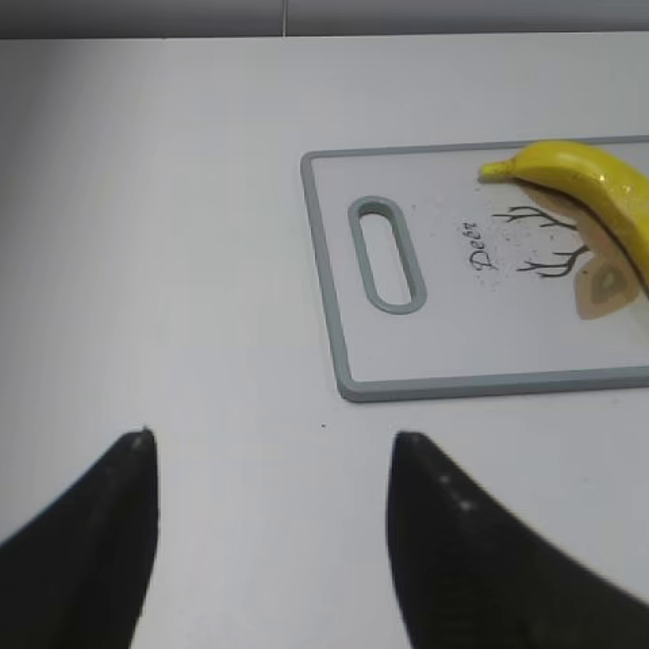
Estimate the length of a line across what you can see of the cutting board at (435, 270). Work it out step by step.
Physical size ~ 20.8 cm
Edges: (319, 277), (627, 261)
Apparent size = sqrt((627 - 319)**2 + (277 - 261)**2) = 308 px
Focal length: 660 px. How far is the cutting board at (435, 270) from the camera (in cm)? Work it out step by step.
Distance from the camera = focal length * physical size / apparent size = 660 * 20.8 / 308 = 44.6 cm
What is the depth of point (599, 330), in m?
0.417
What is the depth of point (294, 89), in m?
0.596
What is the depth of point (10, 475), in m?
0.362
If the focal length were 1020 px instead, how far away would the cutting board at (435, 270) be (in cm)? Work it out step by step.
Distance from the camera = focal length * physical size / apparent size = 1020 * 20.8 / 308 = 68.9 cm
